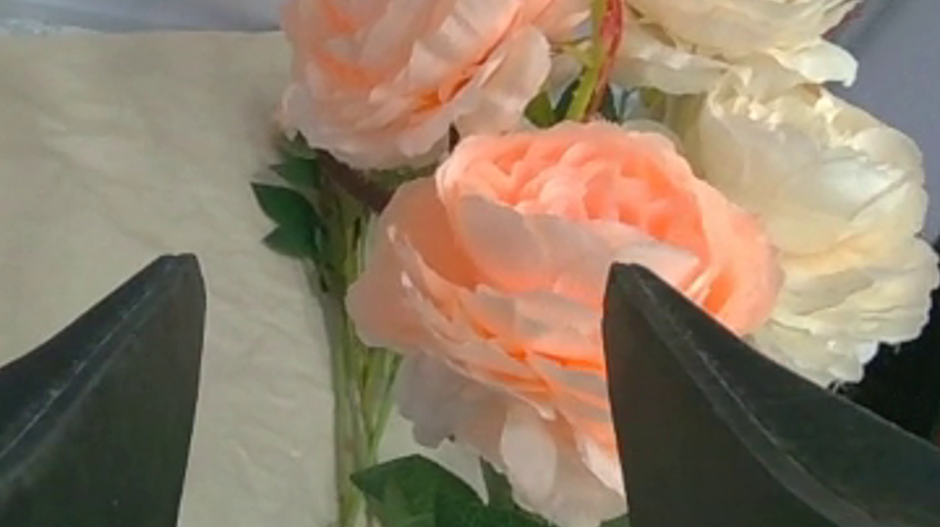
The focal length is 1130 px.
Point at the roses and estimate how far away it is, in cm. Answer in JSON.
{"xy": [570, 249], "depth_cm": 17.6}
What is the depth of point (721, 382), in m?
0.10
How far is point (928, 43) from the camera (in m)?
1.07
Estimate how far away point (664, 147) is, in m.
0.20
